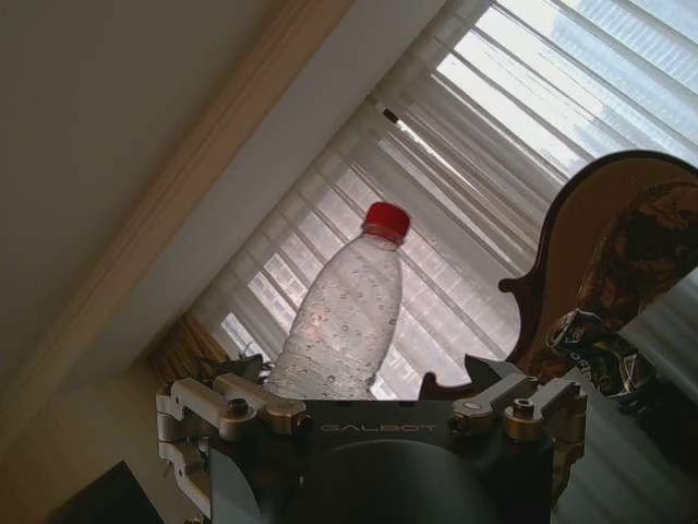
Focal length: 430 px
In this image, is the spot at column 132, row 450 over 4.3m away from the camera? Answer yes or no.
No.
Tell me the distance from the viewpoint to the spot at column 100, row 38. Give it in meters. Digits only.
1.41
The spot at column 421, row 231 is how far from the camera in meters? Digits only.
2.59
Kindly provide the distance between the spot at column 421, row 231 and the spot at column 132, row 450. Give it in meters. Digits only.
2.21
By how much does the camera's distance to the spot at column 370, row 179 exceed its distance to the spot at column 72, row 186 in meters? Digits only.
0.95
Distance of the spot at column 192, row 321 from the lens in meters? Digits only.
3.07
How far away from the viewer does the spot at column 381, row 130 sit in meters? Digits only.
2.72
